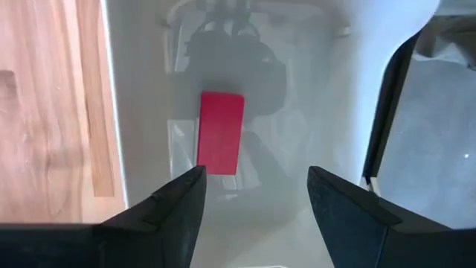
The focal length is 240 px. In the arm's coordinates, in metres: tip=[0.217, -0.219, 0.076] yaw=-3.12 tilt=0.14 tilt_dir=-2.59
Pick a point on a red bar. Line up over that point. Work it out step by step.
Red bar: pixel (220, 133)
Going straight down, the gripper lands at: (241, 135)
Gap right in the image ~ -0.016 m
Gap up in the image ~ 0.002 m
Image right, in the arm's axes = (cos(yaw), sin(yaw)) = (cos(-3.12), sin(-3.12)) = (-1.000, -0.022)
Image up, in the arm's axes = (-sin(yaw), cos(yaw)) = (0.022, -1.000)
Move = gap right * image right + gap up * image up = -0.016 * (-1.000, -0.022) + 0.002 * (0.022, -1.000) = (0.016, -0.002) m
Goal = tip + move = (0.217, -0.219) + (0.016, -0.002) = (0.233, -0.221) m
Length of the move = sqrt(0.016**2 + (-0.002)**2) = 0.016 m
Lined up before the move (within 0.02 m)? 0.016 < 0.02, so yes
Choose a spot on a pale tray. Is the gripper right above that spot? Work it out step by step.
Pale tray: pixel (298, 97)
Going straight down, the gripper lands at: (241, 135)
Gap right in the image ~ 0.047 m
Gap up in the image ~ 0.026 m
Image right, in the arm's axes = (cos(yaw), sin(yaw)) = (cos(-3.12), sin(-3.12)) = (-1.000, -0.022)
Image up, in the arm's axes = (-sin(yaw), cos(yaw)) = (0.022, -1.000)
Move = gap right * image right + gap up * image up = 0.047 * (-1.000, -0.022) + 0.026 * (0.022, -1.000) = (-0.046, -0.027) m
Goal = tip + move = (0.217, -0.219) + (-0.046, -0.027) = (0.171, -0.246) m
Length of the move = sqrt((-0.046)**2 + (-0.027)**2) = 0.053 m
Lined up (within 0.02 m)? 0.053 >= 0.02, so no
